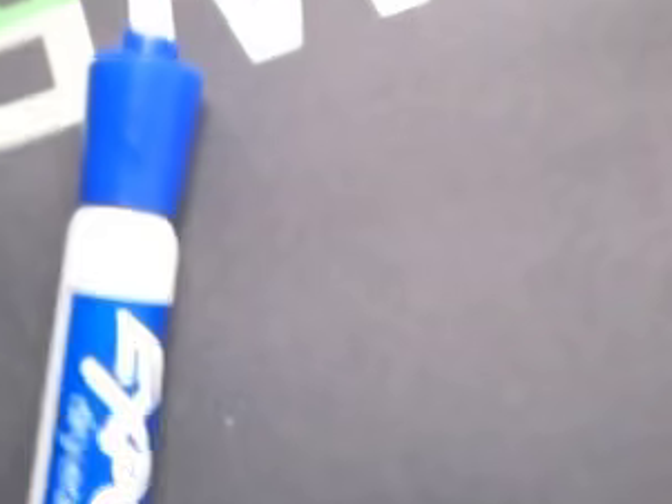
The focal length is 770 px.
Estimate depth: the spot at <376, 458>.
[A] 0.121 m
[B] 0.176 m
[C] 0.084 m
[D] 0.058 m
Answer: A
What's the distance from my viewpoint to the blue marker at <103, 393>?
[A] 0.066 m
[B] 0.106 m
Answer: B
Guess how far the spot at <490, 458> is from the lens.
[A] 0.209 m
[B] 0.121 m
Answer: B
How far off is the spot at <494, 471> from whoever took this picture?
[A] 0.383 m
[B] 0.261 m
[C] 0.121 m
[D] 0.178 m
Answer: C
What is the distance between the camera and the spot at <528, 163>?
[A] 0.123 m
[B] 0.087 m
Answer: A
